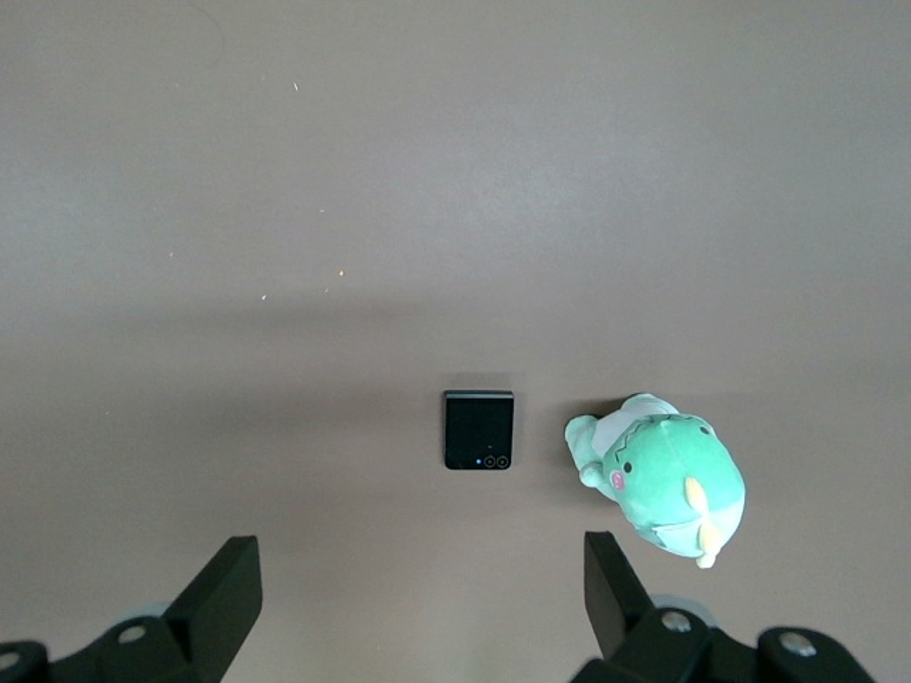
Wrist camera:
[INFO] the plush toy forward offset from the gripper tips along the approach axis: 24.7 centimetres
[INFO] the small black phone left-right relation to gripper: right
[INFO] the plush toy lateral side relative to the gripper: right
[INFO] end effector to the small black phone axial: 40.1 centimetres
